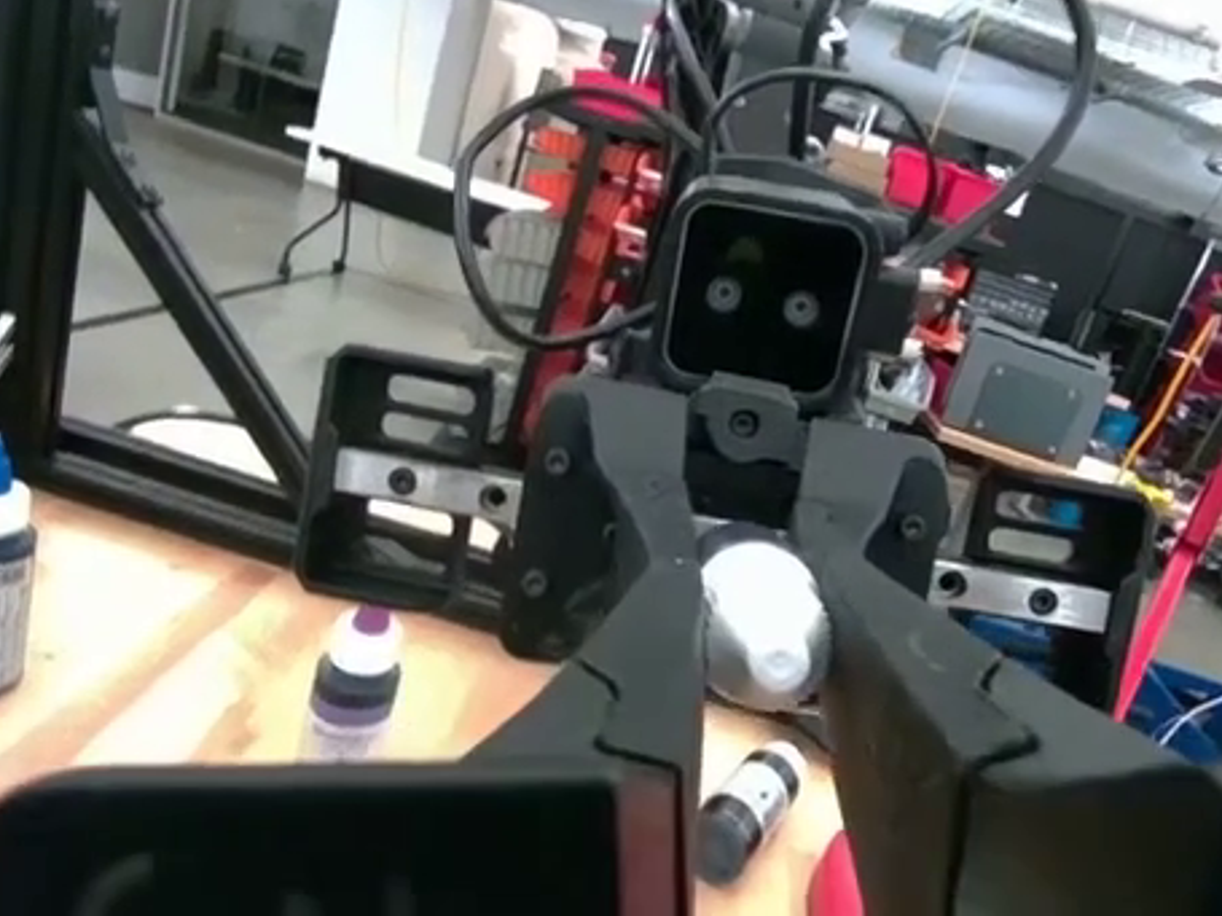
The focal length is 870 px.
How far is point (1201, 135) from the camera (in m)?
4.529
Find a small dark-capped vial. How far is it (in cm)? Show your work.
Position in the image: (742, 812)
Opposite edges: (719, 791), (772, 832)
Size in the image = √((772 − 719)² + (832 − 791)²) = 67 px
Real size ≈ 3.3 cm
Depth = focal length × real size ÷ size in the image = 870 × 3.3 ÷ 67 = 42.9 cm
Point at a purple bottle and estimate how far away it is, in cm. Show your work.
Position in the image: (355, 686)
Opposite edges: (314, 677), (396, 694)
Size in the image = √((396 − 314)² + (694 − 677)²) = 84 px
Real size ≈ 3.3 cm
Depth = focal length × real size ÷ size in the image = 870 × 3.3 ÷ 84 = 34.2 cm
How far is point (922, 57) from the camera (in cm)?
451.8
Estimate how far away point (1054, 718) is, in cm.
6.4
